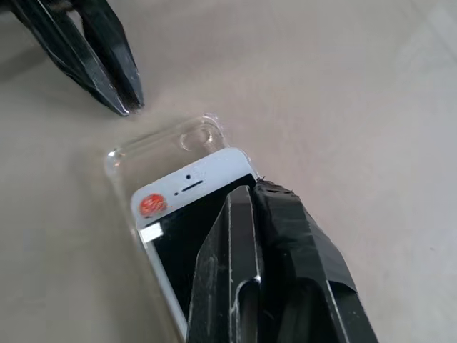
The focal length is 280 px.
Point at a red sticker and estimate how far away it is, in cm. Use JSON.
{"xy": [153, 204], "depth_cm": 12.1}
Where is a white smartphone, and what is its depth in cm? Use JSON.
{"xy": [175, 210], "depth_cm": 12.0}
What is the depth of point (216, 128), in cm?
15.0
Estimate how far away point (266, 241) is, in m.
0.065
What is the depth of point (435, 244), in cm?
13.0
